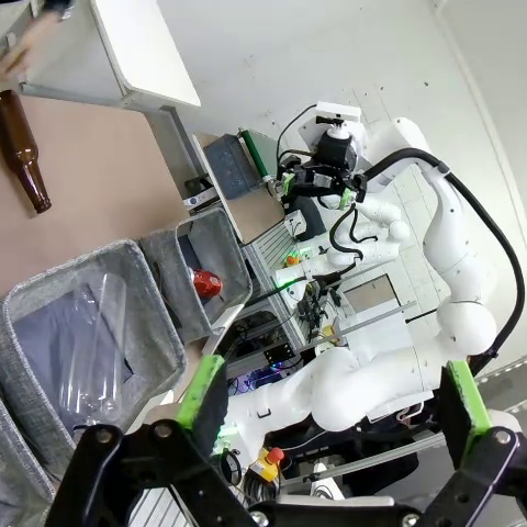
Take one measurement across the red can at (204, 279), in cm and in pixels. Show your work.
Real size ≈ 7.2 cm
Opposite edges: (198, 269), (214, 296)
Size in pixels = √((214 − 198)² + (296 − 269)²) = 31 px
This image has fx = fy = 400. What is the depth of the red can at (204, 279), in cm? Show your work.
Distance = focal length × real size / size in pixels = 400 × 7.2 / 31 = 92.9 cm
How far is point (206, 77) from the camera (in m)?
2.737
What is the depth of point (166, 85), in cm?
116.3
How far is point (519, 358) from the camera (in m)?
3.500
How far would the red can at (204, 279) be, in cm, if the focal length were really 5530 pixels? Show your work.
Distance = focal length × real size / size in pixels = 5530 × 7.2 / 31 = 1284.4 cm
